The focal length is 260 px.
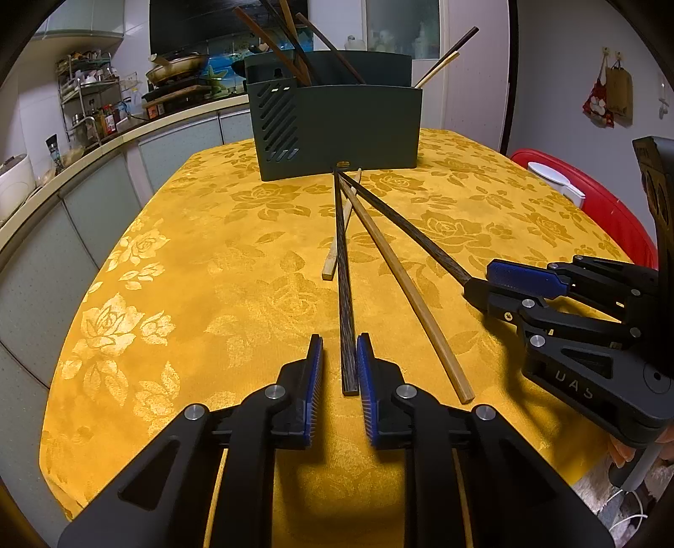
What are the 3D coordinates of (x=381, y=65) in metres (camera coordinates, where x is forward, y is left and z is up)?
(0.249, -0.059, 0.280)

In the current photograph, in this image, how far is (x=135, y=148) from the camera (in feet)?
2.34

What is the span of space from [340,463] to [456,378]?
0.07m

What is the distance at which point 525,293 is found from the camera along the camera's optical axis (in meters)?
0.11

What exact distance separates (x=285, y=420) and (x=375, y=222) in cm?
17.6

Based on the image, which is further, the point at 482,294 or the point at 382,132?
the point at 382,132

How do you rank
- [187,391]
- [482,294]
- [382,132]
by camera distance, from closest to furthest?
[187,391] < [482,294] < [382,132]

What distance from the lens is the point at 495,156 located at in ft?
1.34

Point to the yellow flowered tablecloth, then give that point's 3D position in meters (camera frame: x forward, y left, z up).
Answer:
[177, 295], at (0.163, 0.115, -0.011)

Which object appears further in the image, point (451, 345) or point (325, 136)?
point (325, 136)

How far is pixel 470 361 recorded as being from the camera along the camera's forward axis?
0.395 ft

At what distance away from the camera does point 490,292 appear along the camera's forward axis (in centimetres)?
13.0

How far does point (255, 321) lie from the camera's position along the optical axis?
0.15 metres

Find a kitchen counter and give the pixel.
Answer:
(105, 149)

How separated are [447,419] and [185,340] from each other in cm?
14.4

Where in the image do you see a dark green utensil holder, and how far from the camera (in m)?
(337,126), 0.269 m

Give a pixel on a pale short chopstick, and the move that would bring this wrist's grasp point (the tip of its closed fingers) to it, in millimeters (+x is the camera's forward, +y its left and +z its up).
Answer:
(330,265), offset (44, 4, 44)

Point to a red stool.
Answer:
(590, 198)

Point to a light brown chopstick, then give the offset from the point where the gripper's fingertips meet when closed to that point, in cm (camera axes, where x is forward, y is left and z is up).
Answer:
(405,286), offset (2.7, -4.3, 3.0)

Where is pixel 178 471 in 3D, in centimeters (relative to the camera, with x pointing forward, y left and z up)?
(3.8, 3.6, -4.4)

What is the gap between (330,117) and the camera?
0.26 metres

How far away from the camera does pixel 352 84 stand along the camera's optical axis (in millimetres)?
265

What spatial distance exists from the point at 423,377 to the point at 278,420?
0.08 metres
